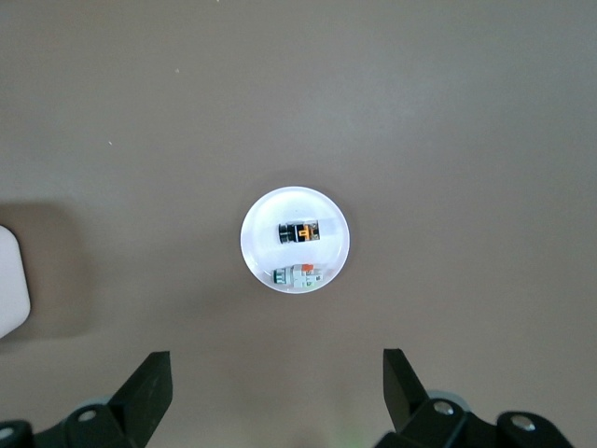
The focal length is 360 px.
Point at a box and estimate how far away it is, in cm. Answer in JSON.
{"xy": [9, 280], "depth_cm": 60.4}
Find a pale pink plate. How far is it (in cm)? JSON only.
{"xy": [256, 245], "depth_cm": 62.9}
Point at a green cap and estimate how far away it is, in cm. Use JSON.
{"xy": [298, 275], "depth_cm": 60.3}
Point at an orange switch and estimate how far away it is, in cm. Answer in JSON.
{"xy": [300, 231], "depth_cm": 59.1}
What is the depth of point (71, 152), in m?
0.616
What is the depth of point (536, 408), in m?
0.670
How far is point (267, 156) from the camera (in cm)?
60.9
